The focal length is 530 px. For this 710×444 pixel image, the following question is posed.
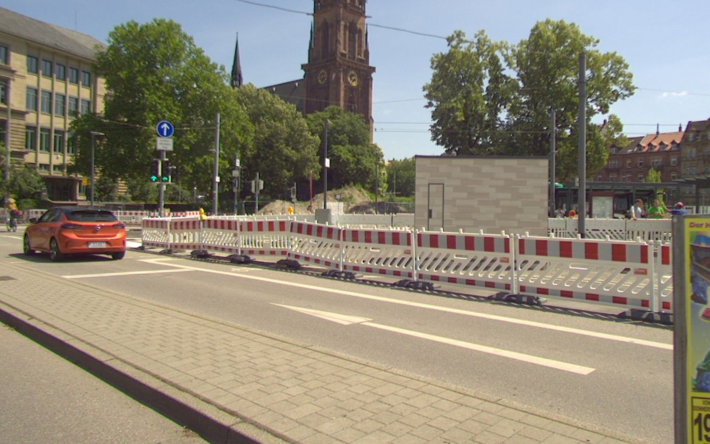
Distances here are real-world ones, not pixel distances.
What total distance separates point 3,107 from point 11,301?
64.0m

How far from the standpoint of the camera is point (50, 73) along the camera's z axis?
66144 millimetres

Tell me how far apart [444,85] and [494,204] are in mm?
45849

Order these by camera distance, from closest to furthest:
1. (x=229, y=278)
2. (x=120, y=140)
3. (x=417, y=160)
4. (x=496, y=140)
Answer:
(x=229, y=278), (x=417, y=160), (x=496, y=140), (x=120, y=140)

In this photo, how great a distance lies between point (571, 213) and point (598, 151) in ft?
116

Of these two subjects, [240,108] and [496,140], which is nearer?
[496,140]

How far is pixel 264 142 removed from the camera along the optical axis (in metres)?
62.9

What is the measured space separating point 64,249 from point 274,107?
52615mm

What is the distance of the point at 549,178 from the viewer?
14078 mm

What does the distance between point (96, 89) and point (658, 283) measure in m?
74.5

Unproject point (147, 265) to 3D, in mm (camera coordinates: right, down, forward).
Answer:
(-5360, 1069, 14258)

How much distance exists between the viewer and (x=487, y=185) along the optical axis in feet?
47.1

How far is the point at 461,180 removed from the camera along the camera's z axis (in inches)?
570

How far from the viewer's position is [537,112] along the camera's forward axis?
4857cm

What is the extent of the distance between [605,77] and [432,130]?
17655mm

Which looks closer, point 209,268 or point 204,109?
point 209,268

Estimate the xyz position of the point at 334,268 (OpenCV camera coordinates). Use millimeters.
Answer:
(-436, 1005, 11934)

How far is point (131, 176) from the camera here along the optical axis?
209ft

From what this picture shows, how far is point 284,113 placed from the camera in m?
65.6

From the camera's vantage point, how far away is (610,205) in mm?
29238

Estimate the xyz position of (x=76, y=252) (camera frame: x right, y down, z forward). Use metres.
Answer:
(-6.89, 0.72, 13.82)

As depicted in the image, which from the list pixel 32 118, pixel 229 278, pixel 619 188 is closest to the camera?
pixel 229 278

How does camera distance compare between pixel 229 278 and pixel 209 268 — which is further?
pixel 209 268
